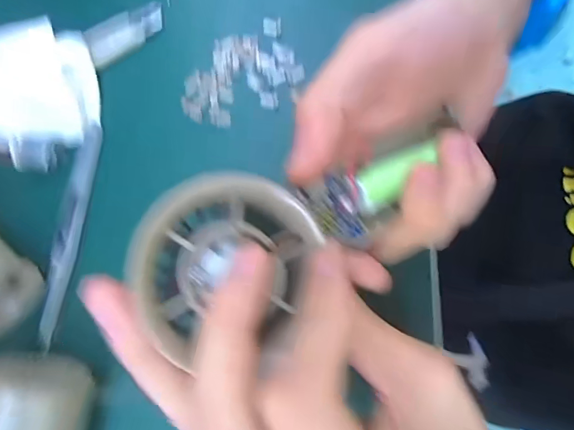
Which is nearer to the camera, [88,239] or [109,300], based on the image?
[109,300]

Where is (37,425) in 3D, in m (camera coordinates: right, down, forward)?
(-0.110, 0.093, 0.175)

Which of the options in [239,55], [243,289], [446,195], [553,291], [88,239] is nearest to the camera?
[243,289]

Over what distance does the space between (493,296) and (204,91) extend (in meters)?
0.27

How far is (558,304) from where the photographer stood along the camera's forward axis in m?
0.30

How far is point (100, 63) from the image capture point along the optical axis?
24.4 cm

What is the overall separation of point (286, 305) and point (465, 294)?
0.24 meters

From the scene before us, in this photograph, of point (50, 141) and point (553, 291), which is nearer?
point (50, 141)

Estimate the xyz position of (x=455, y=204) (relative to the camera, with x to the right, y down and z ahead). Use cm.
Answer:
(6.8, -0.4, 16.0)

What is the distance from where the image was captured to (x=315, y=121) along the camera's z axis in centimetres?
14.3

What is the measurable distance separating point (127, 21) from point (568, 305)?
0.36 metres

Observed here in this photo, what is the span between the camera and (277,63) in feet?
0.81

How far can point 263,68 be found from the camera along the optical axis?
24.8 centimetres

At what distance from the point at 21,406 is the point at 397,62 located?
21.4cm

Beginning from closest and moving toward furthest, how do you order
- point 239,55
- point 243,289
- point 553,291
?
point 243,289 < point 239,55 < point 553,291

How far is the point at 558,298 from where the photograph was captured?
29.8cm

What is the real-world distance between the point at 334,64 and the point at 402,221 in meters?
0.07

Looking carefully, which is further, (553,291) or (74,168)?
(553,291)

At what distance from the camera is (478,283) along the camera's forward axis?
1.040 ft

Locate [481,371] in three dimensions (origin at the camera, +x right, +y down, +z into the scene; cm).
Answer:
(16.2, 13.1, 33.0)

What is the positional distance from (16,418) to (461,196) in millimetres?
211

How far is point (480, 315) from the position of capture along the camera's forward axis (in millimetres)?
317

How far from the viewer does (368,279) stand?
0.480 ft
